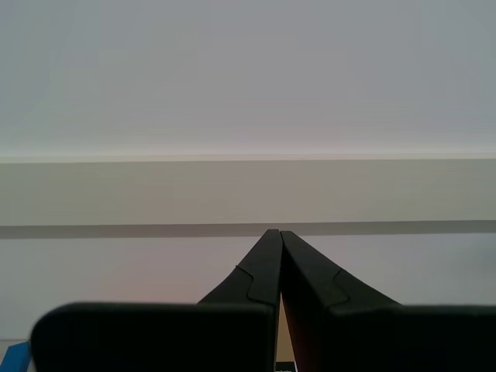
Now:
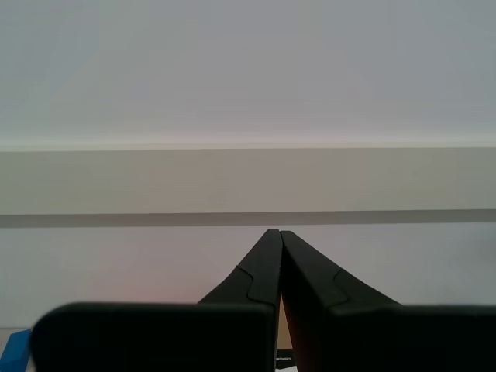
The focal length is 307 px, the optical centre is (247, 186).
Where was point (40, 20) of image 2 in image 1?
out of view
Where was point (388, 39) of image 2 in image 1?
out of view
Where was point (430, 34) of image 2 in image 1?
out of view
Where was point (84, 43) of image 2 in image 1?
out of view
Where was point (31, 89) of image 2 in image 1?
out of view
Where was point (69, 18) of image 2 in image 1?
out of view
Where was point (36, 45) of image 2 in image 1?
out of view
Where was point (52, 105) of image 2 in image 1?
out of view
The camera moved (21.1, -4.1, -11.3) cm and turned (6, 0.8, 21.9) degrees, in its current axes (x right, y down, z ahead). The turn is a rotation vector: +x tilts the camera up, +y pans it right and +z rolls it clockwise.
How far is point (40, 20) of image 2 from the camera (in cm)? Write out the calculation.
In image 1: out of view, so can't triangulate
Depth by eye ~ 20.1 cm
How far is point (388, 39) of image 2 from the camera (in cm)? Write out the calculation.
In image 1: out of view, so can't triangulate
Depth by eye ~ 20.9 cm
